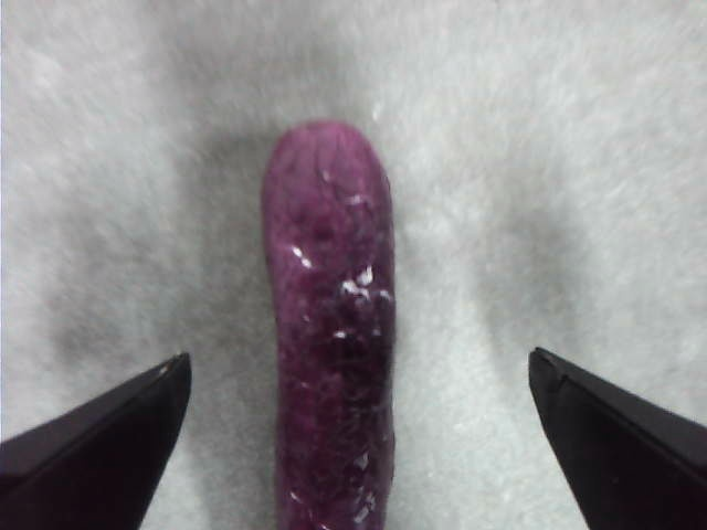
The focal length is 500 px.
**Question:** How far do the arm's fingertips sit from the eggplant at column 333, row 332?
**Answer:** Approximately 0.5in.

